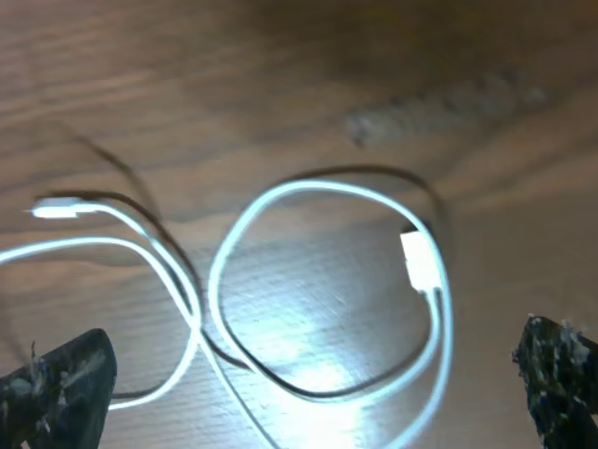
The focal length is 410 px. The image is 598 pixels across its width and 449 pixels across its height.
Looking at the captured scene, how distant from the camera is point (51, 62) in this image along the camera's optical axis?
17.5 cm

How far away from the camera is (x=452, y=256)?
0.599 feet

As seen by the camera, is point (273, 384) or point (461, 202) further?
point (273, 384)

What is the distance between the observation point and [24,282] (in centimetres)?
19.8

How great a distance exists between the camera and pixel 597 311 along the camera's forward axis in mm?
184

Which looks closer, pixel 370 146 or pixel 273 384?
pixel 370 146

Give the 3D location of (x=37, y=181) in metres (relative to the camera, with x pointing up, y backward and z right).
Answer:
(0.020, -0.187, -0.120)

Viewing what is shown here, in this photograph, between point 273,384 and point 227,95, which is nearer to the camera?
point 227,95

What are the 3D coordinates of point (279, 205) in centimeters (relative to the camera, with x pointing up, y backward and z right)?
(0.9, -18.2, -0.9)

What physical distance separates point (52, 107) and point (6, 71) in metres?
0.024

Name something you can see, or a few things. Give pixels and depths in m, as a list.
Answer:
- white connector (419, 261): 0.183 m

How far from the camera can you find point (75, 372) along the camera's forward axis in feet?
0.264

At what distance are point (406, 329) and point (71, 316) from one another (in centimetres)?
16.4

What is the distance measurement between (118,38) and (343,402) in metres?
0.197

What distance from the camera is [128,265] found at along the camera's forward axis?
0.193 m

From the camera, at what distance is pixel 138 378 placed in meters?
0.206

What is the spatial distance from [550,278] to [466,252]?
0.041 metres

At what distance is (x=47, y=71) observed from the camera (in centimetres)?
17.6
